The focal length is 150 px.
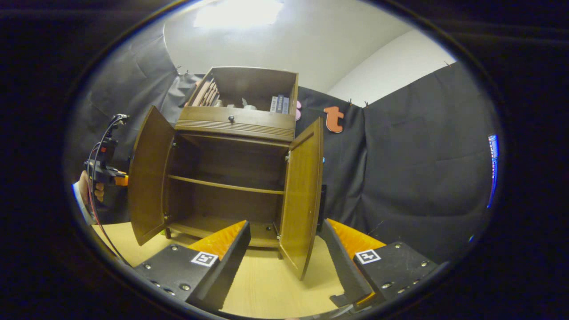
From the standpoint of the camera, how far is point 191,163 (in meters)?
0.666

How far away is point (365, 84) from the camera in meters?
1.290

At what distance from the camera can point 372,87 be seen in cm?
116.5

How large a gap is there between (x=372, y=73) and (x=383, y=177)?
145.6cm

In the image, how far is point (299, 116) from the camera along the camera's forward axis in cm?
107.9

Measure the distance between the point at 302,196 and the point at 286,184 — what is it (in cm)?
18.1

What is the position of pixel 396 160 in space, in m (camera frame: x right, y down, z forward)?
(0.768, -0.025, 0.769)

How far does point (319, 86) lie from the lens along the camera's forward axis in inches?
83.65

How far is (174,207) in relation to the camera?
0.499 m

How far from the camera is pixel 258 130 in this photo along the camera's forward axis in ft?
1.874

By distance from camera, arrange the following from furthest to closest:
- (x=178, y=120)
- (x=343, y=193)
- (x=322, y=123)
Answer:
(x=343, y=193) → (x=178, y=120) → (x=322, y=123)

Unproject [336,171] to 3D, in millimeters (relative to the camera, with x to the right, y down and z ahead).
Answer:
(378, 66, 1002)

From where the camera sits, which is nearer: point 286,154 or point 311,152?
point 311,152

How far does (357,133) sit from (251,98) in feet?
3.055

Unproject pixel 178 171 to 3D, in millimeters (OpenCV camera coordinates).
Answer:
(-514, 43, 543)

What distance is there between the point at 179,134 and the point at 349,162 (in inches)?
43.89

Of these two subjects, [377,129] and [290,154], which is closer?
[290,154]

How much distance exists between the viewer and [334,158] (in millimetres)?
1020

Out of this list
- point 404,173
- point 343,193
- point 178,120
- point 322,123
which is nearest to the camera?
point 322,123

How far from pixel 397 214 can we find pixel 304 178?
31.59 inches

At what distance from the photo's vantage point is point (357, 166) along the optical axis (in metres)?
1.023

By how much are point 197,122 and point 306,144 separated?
0.478 metres

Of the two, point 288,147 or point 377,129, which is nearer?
point 288,147
